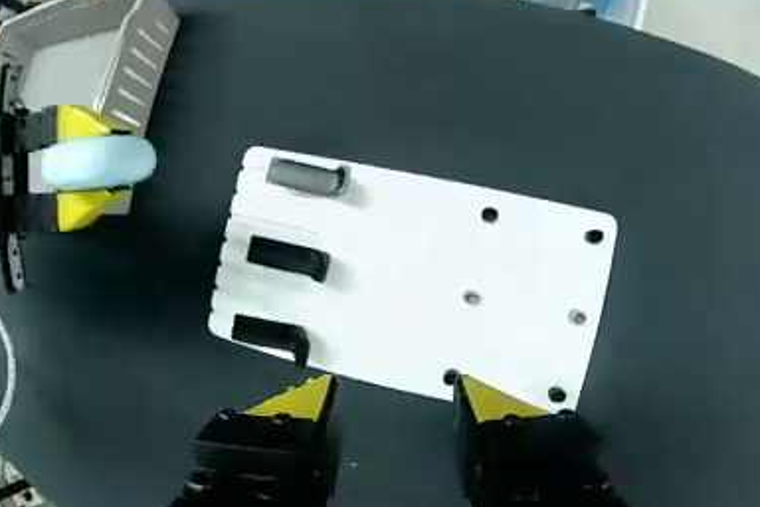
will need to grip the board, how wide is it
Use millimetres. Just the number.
160
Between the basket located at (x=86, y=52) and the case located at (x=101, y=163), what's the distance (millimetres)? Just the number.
407
